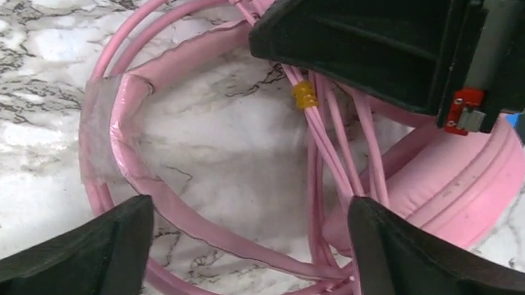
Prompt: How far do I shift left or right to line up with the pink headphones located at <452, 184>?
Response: That's 7.9 cm right.

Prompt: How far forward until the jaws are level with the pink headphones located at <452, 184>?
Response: 0.7 cm more.

